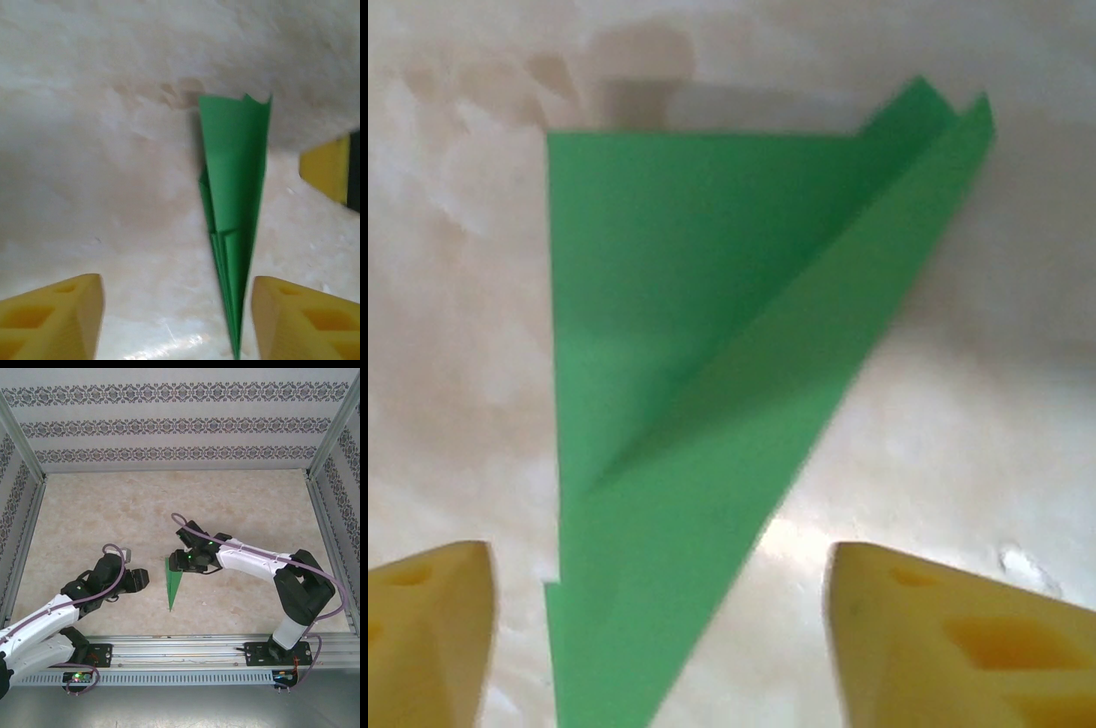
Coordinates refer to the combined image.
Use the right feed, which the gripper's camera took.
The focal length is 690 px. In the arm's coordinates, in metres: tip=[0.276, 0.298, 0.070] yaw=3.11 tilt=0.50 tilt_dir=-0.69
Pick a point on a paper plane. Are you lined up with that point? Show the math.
Paper plane: at (712, 347)
Going straight down, the gripper lands at: (754, 462)
Error right in the image ≈ -0.008 m
Error up in the image ≈ 0.024 m
Image right, in the arm's axes = (cos(yaw), sin(yaw)) = (cos(3.11), sin(3.11)) = (-1.000, 0.032)
Image up, in the arm's axes = (-sin(yaw), cos(yaw)) = (-0.032, -1.000)
Move = error right × image right + error up × image up = -0.008 × (-1.000, 0.032) + 0.024 × (-0.032, -1.000) = (0.007, -0.024) m
Goal = tip + move = (0.276, 0.298) + (0.007, -0.024) = (0.283, 0.274) m
Length of the move = √(0.007² + (-0.024)²) = 0.025 m
Lined up (within 0.02 m)? 0.025 ≥ 0.02, so no
